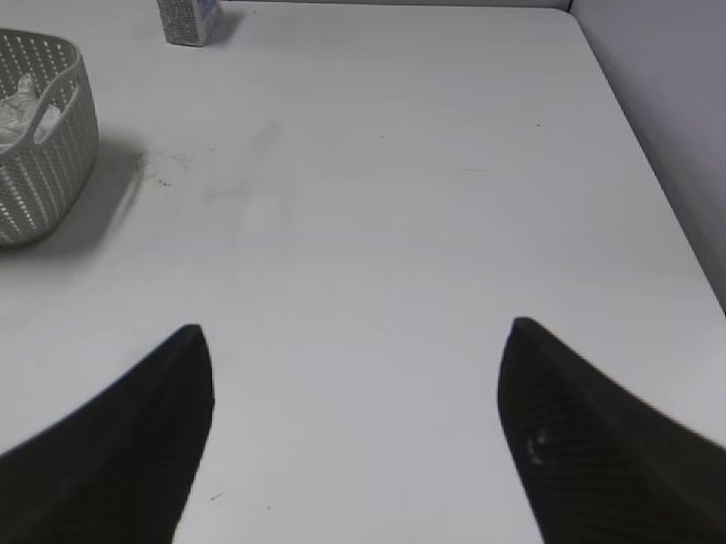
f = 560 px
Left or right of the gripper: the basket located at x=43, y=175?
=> Left
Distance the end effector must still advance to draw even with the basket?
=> 271 mm
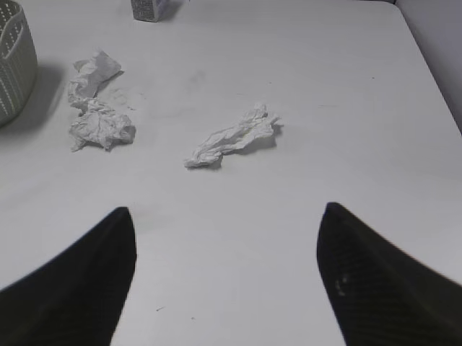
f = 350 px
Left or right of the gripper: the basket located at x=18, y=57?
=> Left
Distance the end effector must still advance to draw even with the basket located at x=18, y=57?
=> 321 mm
